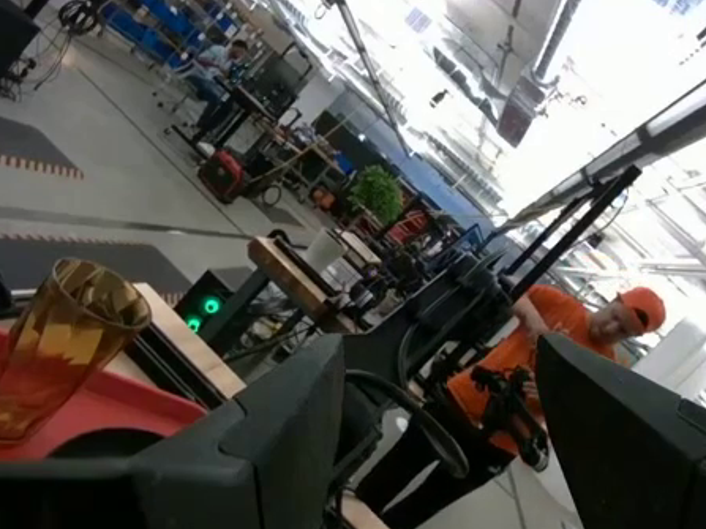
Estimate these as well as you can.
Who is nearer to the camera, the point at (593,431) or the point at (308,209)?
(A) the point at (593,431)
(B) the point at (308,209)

(A) the point at (593,431)

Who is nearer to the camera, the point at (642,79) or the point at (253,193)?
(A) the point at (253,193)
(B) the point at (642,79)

(B) the point at (642,79)

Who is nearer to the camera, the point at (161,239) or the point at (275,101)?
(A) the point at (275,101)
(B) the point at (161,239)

(B) the point at (161,239)

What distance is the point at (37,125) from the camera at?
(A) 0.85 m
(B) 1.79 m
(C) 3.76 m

(C) 3.76 m

